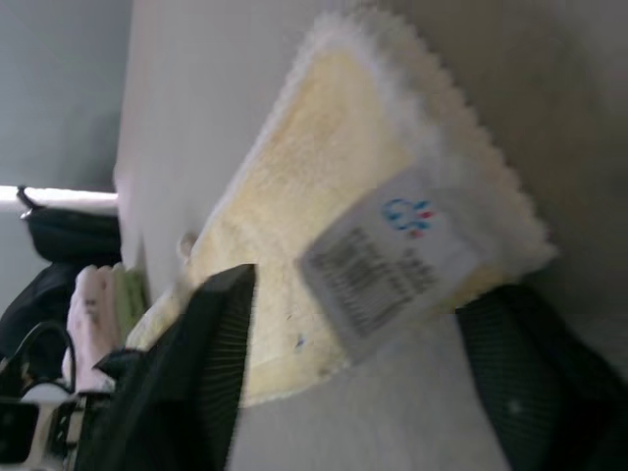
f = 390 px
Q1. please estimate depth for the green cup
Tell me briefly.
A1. I can't tell, because I don't see any green cup.

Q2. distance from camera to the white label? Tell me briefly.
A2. It's about 8.5 cm away.

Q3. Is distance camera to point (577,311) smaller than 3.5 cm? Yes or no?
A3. no

